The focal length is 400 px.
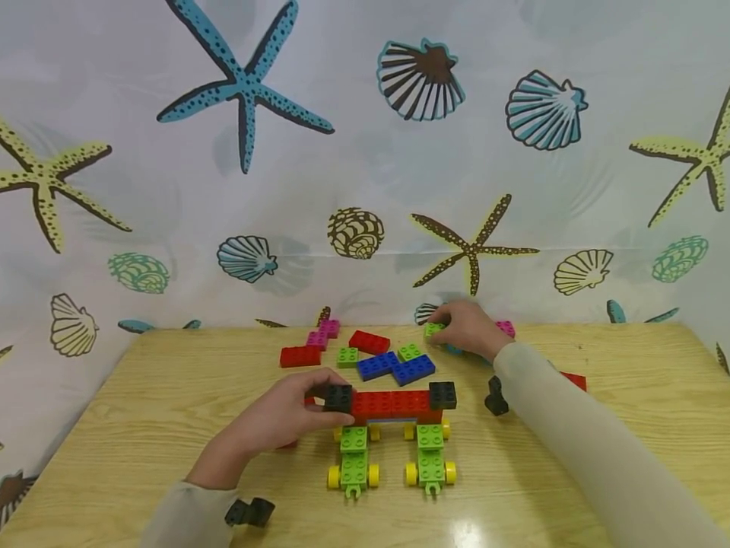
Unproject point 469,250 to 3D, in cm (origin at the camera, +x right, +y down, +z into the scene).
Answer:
(16.0, -3.9, 60.7)

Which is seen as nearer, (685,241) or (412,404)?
(412,404)

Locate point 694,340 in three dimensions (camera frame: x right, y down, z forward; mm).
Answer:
(576, 130, 656)

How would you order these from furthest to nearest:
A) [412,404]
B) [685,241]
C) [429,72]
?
[685,241] > [412,404] > [429,72]

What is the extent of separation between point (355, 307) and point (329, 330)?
0.217 feet

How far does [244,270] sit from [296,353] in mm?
172

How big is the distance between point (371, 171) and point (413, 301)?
0.897ft

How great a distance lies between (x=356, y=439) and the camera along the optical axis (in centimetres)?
50.6

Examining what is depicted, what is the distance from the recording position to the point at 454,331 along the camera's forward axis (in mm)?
607

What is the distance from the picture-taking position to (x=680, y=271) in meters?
0.613

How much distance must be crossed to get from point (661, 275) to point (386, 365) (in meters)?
0.477

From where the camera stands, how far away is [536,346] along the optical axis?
678 mm

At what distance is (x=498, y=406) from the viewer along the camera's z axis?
53.5 centimetres

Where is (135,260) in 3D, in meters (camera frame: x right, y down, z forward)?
(-0.349, -0.024, 0.654)

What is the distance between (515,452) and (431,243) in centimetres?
34.2

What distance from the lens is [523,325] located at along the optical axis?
2.368 ft

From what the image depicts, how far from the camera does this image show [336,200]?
0.557m

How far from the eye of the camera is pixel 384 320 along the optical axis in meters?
0.735

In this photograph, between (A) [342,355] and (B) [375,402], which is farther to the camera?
(A) [342,355]

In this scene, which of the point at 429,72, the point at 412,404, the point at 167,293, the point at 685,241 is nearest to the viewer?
the point at 429,72

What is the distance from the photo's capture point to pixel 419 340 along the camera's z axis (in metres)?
0.708

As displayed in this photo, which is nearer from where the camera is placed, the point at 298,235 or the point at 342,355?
the point at 298,235

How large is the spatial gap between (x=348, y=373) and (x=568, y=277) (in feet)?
1.323
